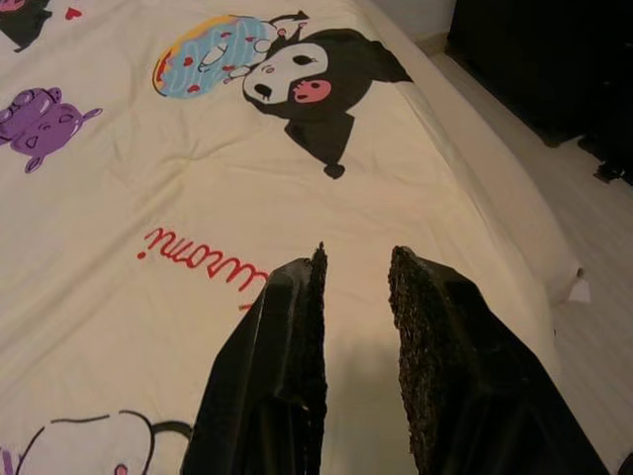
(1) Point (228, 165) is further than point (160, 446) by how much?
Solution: 10.0 cm
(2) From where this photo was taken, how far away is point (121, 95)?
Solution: 38.7 cm
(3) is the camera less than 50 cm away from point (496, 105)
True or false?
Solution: False
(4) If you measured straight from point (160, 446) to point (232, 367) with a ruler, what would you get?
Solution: 20.4 cm
